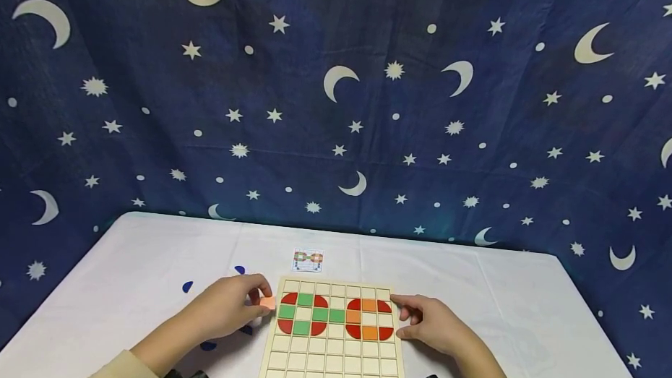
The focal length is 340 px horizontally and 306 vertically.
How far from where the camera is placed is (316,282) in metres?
0.642

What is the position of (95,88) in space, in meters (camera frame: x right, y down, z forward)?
(-0.389, -0.179, 0.581)

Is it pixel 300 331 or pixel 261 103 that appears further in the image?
pixel 261 103

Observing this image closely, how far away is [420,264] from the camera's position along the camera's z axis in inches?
28.60

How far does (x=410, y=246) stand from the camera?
777 millimetres

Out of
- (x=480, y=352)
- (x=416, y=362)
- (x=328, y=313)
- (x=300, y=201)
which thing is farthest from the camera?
(x=300, y=201)

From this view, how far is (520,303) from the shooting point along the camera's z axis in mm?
658

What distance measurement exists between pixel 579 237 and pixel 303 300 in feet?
2.072

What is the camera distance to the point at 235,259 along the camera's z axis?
0.673 m

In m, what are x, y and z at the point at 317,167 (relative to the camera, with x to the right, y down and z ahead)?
(-0.037, -0.048, 0.699)

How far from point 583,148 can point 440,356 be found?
521mm

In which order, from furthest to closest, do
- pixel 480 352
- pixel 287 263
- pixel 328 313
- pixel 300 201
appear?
pixel 300 201
pixel 287 263
pixel 328 313
pixel 480 352

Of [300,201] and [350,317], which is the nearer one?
[350,317]

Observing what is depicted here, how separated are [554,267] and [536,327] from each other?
0.217m

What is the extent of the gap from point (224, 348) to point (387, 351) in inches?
10.38

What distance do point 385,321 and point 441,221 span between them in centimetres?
31.5

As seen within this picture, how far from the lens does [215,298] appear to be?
474 mm

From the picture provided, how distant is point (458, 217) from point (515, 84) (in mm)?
337

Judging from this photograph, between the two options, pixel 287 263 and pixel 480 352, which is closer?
pixel 480 352

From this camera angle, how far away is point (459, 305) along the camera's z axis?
63.6 centimetres

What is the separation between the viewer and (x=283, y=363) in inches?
20.03

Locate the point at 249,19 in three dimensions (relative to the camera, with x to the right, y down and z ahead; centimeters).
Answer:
(-12.9, -28.1, 53.2)

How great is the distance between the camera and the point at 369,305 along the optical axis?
609 millimetres
